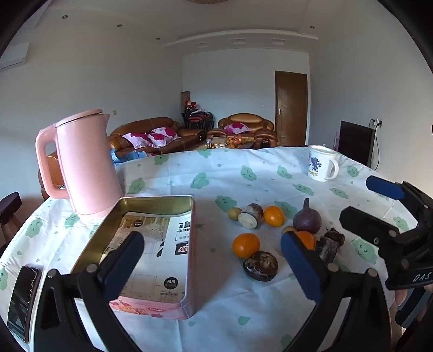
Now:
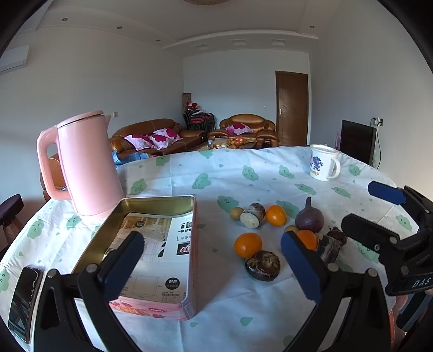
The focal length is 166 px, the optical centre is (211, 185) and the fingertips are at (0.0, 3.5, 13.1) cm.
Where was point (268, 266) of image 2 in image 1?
[266, 266]
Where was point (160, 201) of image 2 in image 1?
[159, 200]
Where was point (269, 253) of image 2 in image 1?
[266, 253]
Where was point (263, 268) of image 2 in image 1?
[261, 268]
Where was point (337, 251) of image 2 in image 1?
[334, 252]
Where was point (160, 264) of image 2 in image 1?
[158, 263]
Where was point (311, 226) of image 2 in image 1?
[309, 227]
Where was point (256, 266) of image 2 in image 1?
[254, 266]
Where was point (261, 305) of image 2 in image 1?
[258, 305]
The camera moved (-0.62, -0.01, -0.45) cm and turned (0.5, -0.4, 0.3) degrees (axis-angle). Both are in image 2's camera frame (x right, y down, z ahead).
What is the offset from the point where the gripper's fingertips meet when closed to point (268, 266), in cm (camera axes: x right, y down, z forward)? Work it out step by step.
Match in image 1: (266, 266)
Lens distortion: too large to triangulate
Depth ≈ 17.3 cm
Right of the camera ≈ 6.8 cm
Down from the camera ≈ 9.7 cm
Offset = (right, down, depth) − fingertips = (6.8, 9.7, 17.3) − (0.0, 3.5, 13.1) = (6.8, 6.2, 4.2) cm
Between the fingers? no
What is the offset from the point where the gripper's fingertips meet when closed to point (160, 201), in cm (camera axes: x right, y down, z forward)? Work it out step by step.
Match in image 1: (159, 200)
Lens distortion: small
Without the rotation = (159, 200) rotated by (-0.5, 0.4, -0.3) degrees = (160, 202)
Disparity in y = 202 − 201 = 1 px, too small to triangulate
Depth ≈ 29.4 cm
Right of the camera ≈ -9.4 cm
Down from the camera ≈ 2.9 cm
Offset = (right, down, depth) − fingertips = (-9.4, 2.9, 29.4) − (0.0, 3.5, 13.1) = (-9.4, -0.6, 16.3) cm
Between the fingers? no
